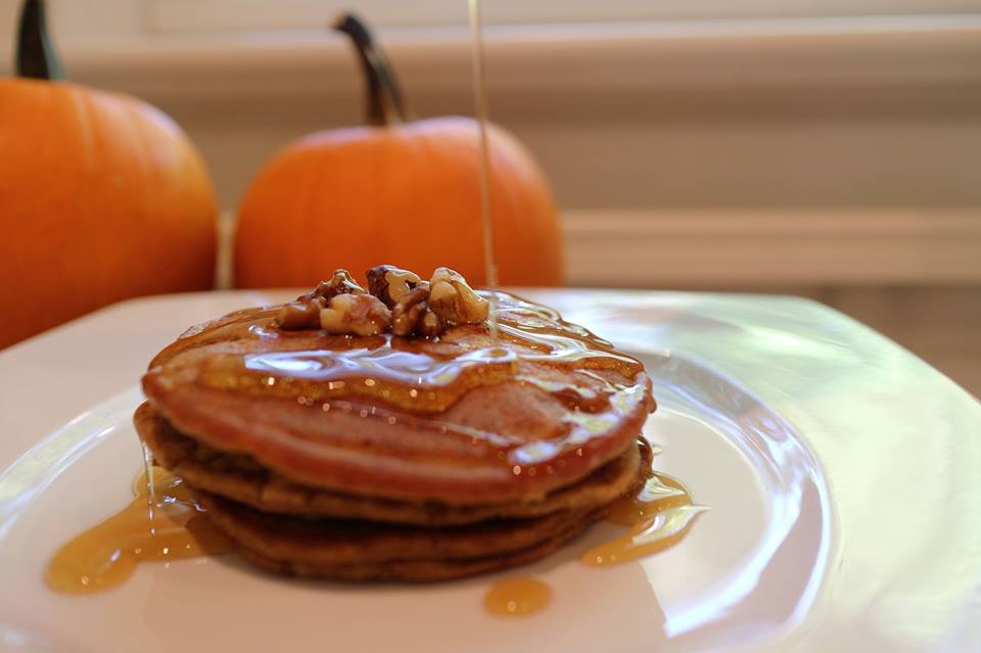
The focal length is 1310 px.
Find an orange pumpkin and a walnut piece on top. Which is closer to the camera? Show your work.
Orange pumpkin: at (394, 200), depth ≈ 47.0 cm
Walnut piece on top: at (316, 301), depth ≈ 30.5 cm
Comparison: 30.5 < 47.0
Closer to the camera: walnut piece on top
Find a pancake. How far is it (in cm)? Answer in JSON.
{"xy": [395, 429], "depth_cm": 26.0}
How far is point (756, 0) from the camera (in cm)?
61.7
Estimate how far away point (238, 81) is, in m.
0.61
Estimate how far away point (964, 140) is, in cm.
58.9
